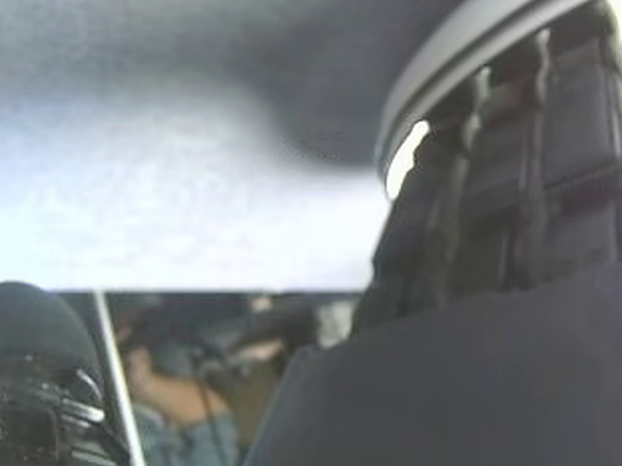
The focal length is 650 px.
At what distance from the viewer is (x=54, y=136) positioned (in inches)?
8.23

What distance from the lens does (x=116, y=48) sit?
17.9 cm

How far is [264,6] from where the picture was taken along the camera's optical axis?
0.173 metres

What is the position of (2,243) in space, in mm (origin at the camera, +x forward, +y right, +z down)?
(264, -107, 3)

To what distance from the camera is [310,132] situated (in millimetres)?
245

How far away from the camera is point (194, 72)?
19.4 centimetres

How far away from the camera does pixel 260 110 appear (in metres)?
0.221

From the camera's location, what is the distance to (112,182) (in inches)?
9.52

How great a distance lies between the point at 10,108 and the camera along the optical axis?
194mm

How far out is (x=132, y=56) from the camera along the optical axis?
0.182 meters
